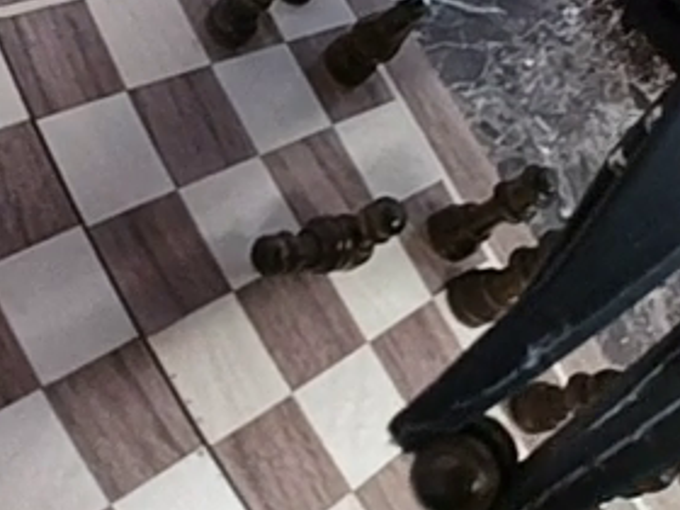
Depth of the spot at pixel (499, 309) from the viewer?
a. 246 millimetres
b. 134 millimetres
a.
Tell me the distance between the spot at pixel (156, 324) and the spot at pixel (637, 244).
a. 259 millimetres
b. 185 millimetres
c. 132 millimetres
d. 363 millimetres
c.
Could you estimate how far the spot at pixel (637, 244) is from the camera?
a. 105 millimetres
b. 53 millimetres
a.
